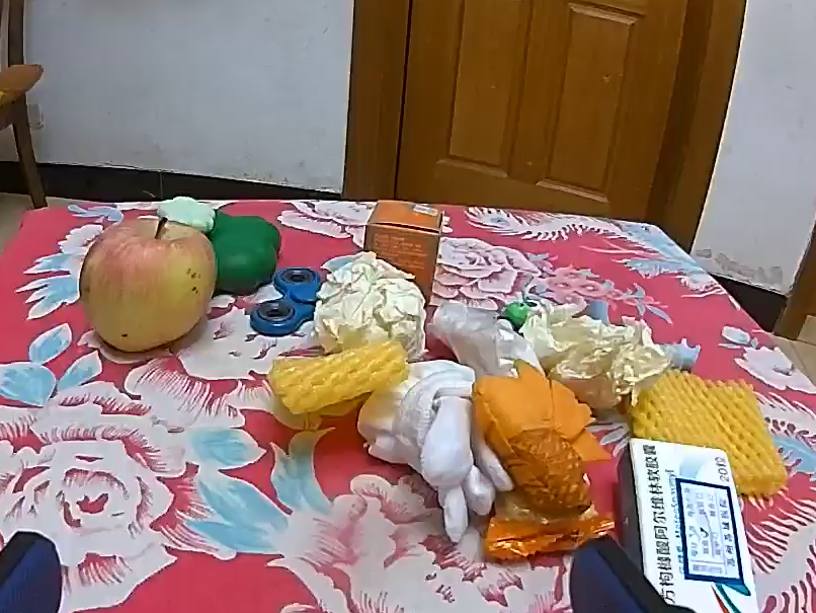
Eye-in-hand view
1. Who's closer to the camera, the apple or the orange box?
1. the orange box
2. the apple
2
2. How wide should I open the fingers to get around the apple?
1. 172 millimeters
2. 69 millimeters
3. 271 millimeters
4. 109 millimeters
2
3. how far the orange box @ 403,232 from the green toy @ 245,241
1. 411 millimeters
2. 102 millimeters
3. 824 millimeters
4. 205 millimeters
2
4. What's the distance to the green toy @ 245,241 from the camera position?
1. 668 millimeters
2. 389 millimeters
2
